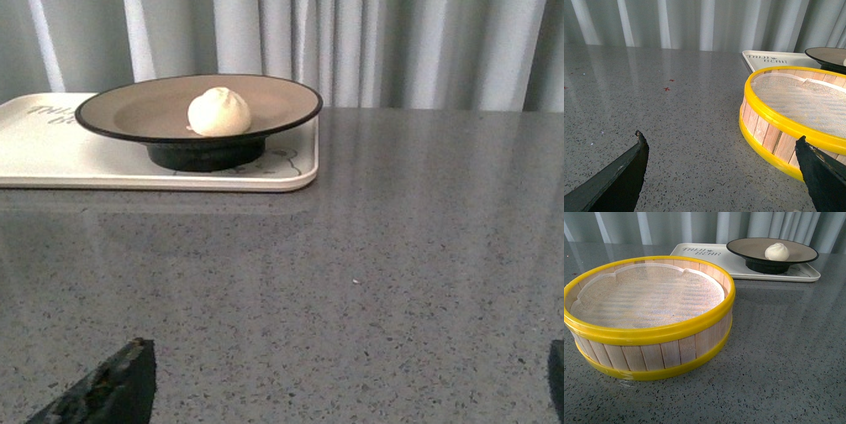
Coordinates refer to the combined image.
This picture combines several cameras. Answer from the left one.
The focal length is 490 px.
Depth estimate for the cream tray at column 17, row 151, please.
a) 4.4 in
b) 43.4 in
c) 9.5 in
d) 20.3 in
d
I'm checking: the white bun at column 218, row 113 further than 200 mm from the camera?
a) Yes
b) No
a
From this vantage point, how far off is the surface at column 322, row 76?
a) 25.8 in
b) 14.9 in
a
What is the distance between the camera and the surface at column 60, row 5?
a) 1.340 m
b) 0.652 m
b
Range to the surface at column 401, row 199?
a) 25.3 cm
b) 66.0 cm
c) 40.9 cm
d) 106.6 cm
c
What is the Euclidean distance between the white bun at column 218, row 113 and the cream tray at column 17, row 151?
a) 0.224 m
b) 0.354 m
a
